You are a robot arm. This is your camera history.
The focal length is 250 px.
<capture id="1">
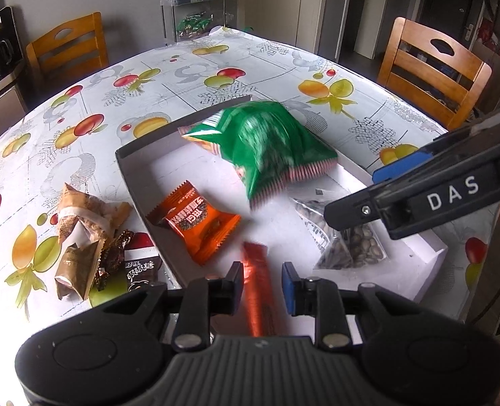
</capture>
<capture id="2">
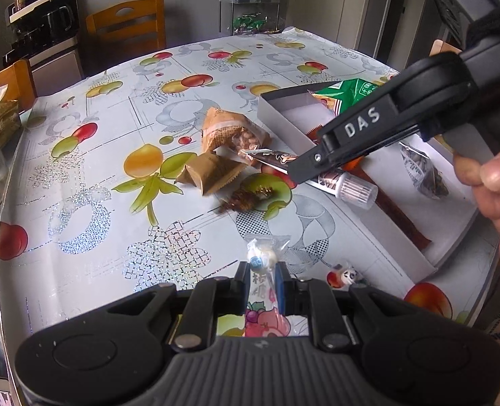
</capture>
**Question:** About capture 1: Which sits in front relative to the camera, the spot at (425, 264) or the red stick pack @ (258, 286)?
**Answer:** The red stick pack @ (258, 286), by the look of it.

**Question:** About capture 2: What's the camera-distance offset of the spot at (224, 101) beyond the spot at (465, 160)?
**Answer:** Around 279 mm, I think.

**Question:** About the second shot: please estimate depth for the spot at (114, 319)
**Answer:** The camera is 63 mm from the spot at (114, 319).

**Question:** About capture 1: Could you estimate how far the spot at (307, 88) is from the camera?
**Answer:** 402 mm from the camera.

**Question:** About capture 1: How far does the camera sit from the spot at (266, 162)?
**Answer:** Its depth is about 202 mm.

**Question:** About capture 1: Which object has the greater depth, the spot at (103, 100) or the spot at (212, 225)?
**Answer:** The spot at (103, 100) is further.

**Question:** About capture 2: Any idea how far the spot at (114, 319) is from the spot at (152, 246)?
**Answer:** Best guess: 162 mm.

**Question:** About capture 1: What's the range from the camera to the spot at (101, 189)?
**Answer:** Roughly 265 mm from the viewpoint.

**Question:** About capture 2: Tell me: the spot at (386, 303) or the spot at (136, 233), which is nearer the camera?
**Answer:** The spot at (386, 303) is nearer.

